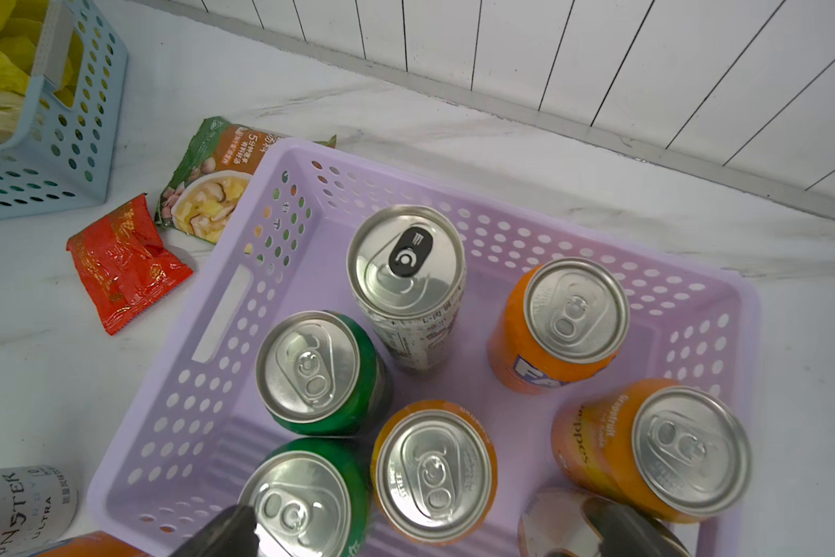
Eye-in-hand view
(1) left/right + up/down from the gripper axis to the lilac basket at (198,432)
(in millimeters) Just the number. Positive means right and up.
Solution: -172, -99
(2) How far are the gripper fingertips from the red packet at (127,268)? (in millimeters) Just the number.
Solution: 357
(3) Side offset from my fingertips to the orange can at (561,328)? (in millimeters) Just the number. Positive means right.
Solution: 67
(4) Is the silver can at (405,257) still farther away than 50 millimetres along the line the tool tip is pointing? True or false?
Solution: True.
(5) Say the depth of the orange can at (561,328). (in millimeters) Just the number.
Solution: 188
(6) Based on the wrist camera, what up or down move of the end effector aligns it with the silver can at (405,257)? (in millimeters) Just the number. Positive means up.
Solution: 37
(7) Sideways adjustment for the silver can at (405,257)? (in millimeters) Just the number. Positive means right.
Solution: -13
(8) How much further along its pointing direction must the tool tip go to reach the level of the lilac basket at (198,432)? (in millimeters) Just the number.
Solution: 138
